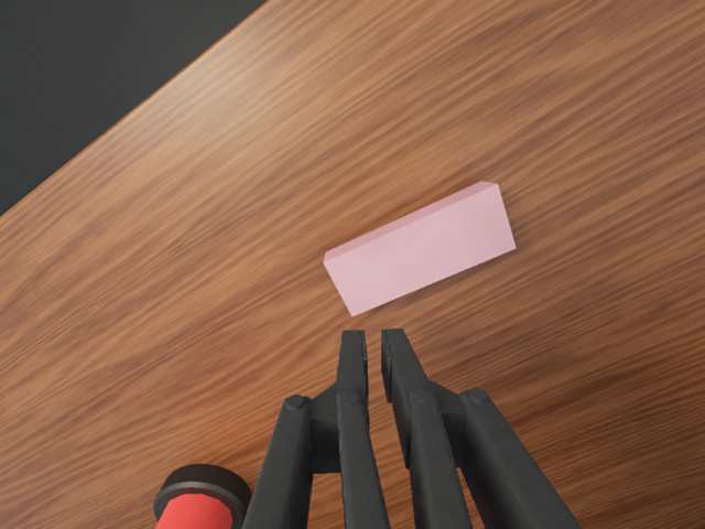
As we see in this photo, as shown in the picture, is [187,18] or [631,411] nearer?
[631,411]

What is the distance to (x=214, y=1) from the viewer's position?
730 mm

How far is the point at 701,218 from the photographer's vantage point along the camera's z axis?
0.208 metres

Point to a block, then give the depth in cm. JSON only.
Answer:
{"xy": [421, 248], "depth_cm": 19.0}

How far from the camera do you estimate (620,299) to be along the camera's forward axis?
230 mm

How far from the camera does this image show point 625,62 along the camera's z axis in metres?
0.175

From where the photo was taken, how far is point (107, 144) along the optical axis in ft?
0.616

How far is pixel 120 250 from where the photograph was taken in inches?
8.35

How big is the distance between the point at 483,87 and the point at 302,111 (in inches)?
4.42

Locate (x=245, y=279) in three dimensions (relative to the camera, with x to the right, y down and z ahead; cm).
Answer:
(-8.1, 1.1, 22.1)

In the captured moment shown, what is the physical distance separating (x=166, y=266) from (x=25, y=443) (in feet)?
0.812

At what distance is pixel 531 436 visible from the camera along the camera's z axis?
0.280 metres

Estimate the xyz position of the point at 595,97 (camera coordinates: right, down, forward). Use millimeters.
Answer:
(151, -104, 181)

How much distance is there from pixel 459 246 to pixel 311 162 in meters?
0.112

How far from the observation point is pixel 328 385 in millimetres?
256

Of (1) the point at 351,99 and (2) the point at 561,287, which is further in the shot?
(2) the point at 561,287

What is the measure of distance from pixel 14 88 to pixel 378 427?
1243 mm

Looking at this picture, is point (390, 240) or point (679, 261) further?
point (679, 261)
